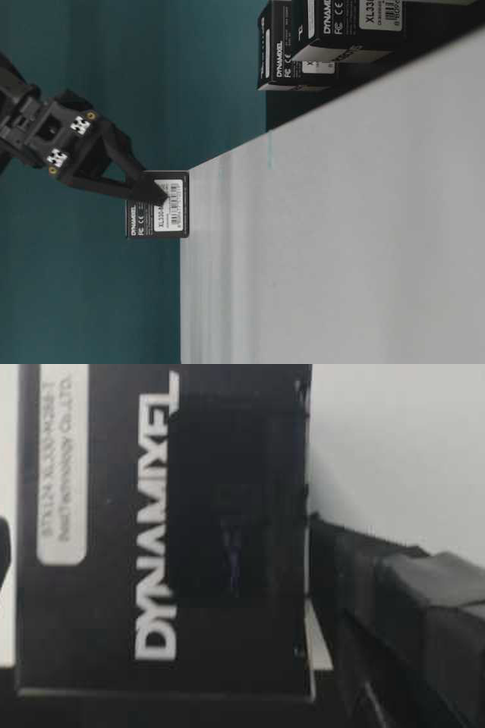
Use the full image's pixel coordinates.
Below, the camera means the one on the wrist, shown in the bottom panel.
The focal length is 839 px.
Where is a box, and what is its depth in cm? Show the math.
Pixel: (96, 582)
Endpoints: (18, 518), (307, 518)
Apparent span = 307 − 18 = 289 px
Actual span ≈ 4.8 cm
Distance = focal length × actual span ÷ apparent span = 839 × 4.8 ÷ 289 = 13.9 cm
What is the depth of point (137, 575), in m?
0.129
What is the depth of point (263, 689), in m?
0.127
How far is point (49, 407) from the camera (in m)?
0.132
